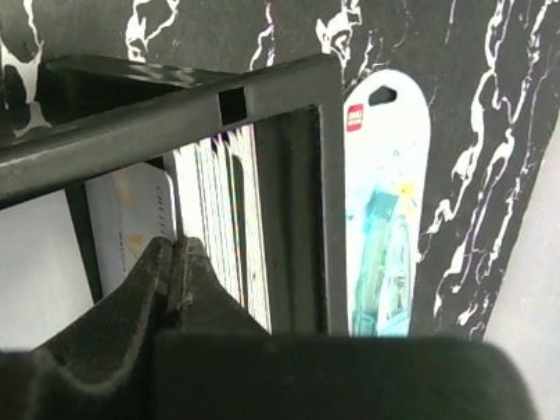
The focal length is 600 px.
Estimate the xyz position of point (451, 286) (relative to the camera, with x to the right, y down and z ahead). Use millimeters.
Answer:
(103, 46, 386)

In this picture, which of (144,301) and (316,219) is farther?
(316,219)

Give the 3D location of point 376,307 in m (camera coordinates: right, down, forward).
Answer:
(0.045, 0.047, 0.302)

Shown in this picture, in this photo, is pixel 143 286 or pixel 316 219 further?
pixel 316 219

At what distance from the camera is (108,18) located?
0.587ft

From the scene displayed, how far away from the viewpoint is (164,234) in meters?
0.150

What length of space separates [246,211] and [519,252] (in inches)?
13.55

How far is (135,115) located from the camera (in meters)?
0.107

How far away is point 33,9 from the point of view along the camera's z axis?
0.162 metres

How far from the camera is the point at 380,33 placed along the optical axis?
0.275m

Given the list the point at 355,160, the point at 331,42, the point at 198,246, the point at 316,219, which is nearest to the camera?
the point at 198,246

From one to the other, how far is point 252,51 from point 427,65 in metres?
0.119

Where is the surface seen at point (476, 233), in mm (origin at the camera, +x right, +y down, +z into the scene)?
(120, 14, 392)

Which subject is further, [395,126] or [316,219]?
[395,126]

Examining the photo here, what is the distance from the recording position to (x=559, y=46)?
0.408 metres

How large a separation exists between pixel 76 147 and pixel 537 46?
1.169 ft

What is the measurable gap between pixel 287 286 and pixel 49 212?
76mm

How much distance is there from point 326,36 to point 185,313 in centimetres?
18.5

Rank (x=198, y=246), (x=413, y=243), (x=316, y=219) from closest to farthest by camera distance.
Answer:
1. (x=198, y=246)
2. (x=316, y=219)
3. (x=413, y=243)

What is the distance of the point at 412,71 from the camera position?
0.299 metres

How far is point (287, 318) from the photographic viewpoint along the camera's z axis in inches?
6.89

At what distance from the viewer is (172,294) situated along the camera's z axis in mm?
103

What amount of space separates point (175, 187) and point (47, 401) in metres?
0.102
